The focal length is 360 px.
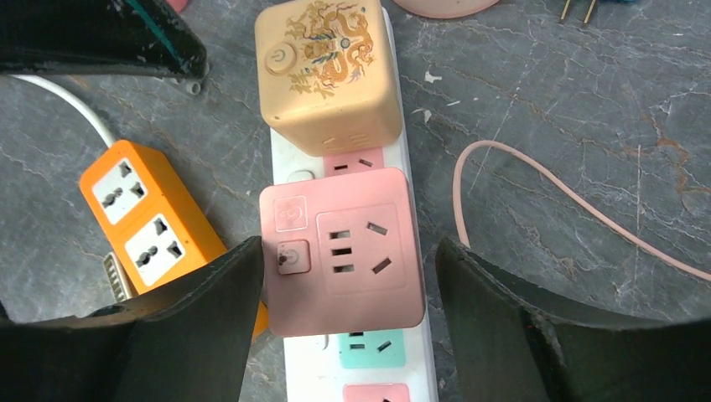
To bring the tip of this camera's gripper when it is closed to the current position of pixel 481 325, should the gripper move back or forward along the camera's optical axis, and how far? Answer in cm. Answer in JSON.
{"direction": "back", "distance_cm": 5.3}

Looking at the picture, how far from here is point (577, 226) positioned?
198 mm

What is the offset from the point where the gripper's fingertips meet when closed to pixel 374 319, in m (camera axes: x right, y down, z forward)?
(0.009, 0.025, -0.020)

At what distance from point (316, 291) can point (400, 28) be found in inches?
7.30

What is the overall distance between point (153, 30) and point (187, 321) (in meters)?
0.095

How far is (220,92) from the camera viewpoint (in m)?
0.264

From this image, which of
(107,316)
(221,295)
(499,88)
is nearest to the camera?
(107,316)

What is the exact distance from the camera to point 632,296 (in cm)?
18.8

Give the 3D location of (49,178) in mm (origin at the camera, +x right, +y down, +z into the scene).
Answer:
(-247, -19, 292)

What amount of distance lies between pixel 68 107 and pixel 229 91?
0.493 ft

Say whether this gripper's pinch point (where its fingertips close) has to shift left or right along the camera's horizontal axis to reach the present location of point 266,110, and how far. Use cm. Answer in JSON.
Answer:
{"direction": "left", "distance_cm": 3.5}

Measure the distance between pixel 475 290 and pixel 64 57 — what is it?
0.447 feet

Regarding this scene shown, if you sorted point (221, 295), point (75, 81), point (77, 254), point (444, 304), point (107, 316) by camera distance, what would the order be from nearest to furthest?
point (107, 316) → point (221, 295) → point (444, 304) → point (77, 254) → point (75, 81)

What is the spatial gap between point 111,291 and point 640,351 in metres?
0.309

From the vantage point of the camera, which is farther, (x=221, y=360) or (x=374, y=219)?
(x=374, y=219)

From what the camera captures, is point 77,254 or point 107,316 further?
point 77,254

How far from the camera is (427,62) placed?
23.1 centimetres

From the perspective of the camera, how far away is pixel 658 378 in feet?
0.149

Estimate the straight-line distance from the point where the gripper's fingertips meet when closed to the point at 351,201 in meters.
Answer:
0.021

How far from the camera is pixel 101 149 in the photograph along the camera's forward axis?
0.930ft

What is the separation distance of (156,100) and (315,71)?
0.622 ft

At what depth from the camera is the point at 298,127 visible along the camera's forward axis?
0.508 feet

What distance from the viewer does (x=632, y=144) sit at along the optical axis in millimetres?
197

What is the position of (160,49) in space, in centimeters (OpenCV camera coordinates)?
(-6.5, -5.1, 12.1)

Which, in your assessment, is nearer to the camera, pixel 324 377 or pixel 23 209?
pixel 324 377

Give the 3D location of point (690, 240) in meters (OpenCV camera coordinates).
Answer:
(0.173, 0.020, 0.185)

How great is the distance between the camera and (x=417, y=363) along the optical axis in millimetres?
180
